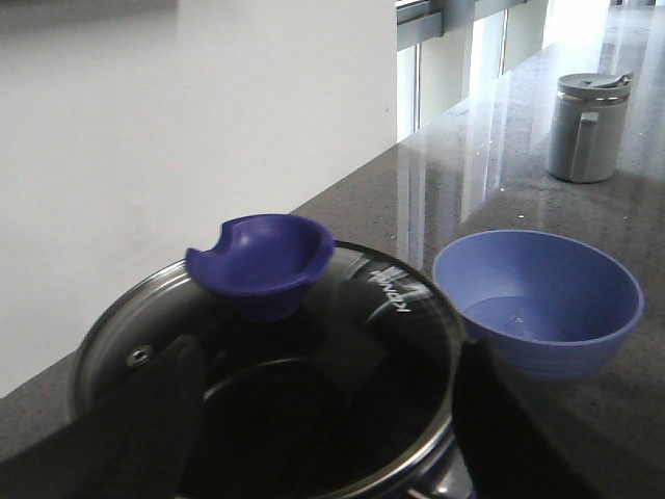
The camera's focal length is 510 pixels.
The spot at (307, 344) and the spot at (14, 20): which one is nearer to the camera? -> spot at (307, 344)
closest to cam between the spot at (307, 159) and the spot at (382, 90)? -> spot at (307, 159)
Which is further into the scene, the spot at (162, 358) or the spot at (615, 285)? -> spot at (615, 285)
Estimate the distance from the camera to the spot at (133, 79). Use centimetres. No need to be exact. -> 43
